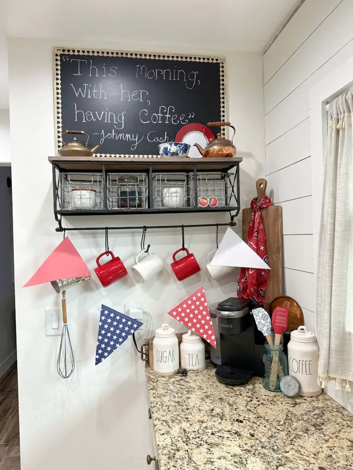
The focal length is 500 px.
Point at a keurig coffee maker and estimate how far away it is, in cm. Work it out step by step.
Position in the image: (237, 342)
Edges: (234, 297), (240, 383)
Apparent span = sqrt((240 - 234)**2 + (383 - 297)**2) = 86 px
True span ~ 30.5 cm
Distance = focal length * true span / apparent span = 500 * 30.5 / 86 = 177.3 cm
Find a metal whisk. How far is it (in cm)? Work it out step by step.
Position in the image: (65, 347)
Edges: (64, 290), (65, 377)
Apparent span = sqrt((65 - 64)**2 + (377 - 290)**2) = 87 px
True span ~ 33.4 cm
Distance = focal length * true span / apparent span = 500 * 33.4 / 87 = 192.0 cm
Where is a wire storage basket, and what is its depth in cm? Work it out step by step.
Position in the image: (80, 191)
Edges: (57, 190), (102, 192)
Apparent span = sqrt((102 - 57)**2 + (192 - 190)**2) = 45 px
True span ~ 16.9 cm
Distance = focal length * true span / apparent span = 500 * 16.9 / 45 = 187.8 cm
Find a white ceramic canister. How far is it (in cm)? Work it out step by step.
Position in the image: (304, 360)
Edges: (299, 327), (310, 395)
Apparent span = sqrt((310 - 299)**2 + (395 - 327)**2) = 69 px
True span ~ 22.4 cm
Distance = focal length * true span / apparent span = 500 * 22.4 / 69 = 162.3 cm
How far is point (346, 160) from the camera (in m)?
1.445
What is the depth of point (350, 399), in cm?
150.0
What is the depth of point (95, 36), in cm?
188.2
